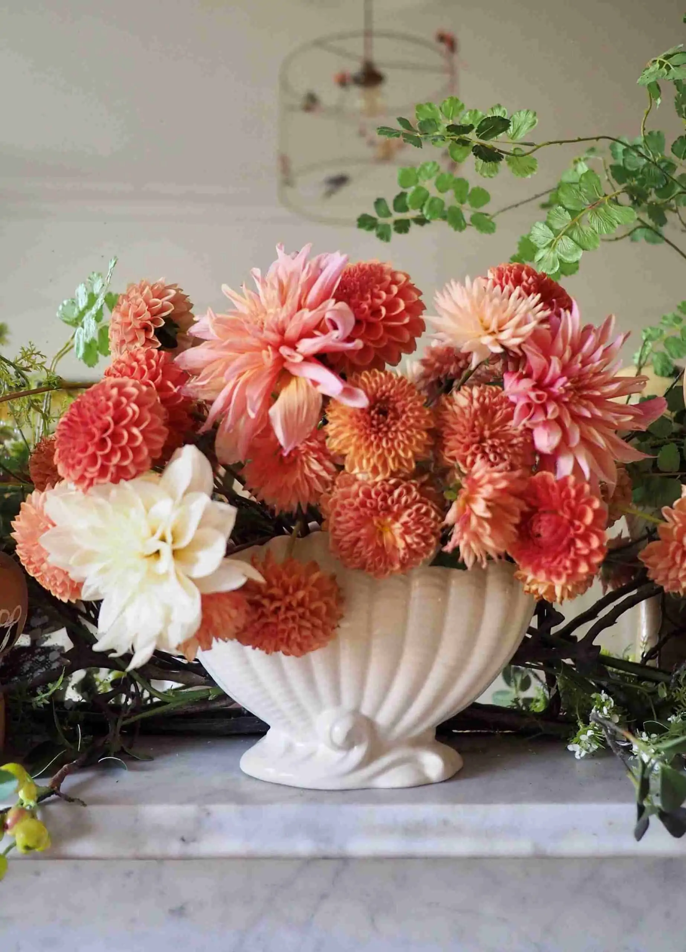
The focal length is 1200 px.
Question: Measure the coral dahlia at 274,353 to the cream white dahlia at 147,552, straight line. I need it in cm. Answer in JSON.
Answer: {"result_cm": 17.8}

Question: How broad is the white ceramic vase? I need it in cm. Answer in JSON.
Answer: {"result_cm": 27.7}

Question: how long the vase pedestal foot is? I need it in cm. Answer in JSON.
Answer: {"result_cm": 19.3}

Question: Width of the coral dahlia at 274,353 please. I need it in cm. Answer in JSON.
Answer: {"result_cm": 17.6}

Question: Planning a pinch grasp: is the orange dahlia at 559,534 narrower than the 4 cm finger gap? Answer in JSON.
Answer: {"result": false}

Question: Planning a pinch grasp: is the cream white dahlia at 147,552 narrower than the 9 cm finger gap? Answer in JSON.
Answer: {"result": false}

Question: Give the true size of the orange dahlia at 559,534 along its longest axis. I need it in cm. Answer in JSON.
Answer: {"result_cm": 9.4}

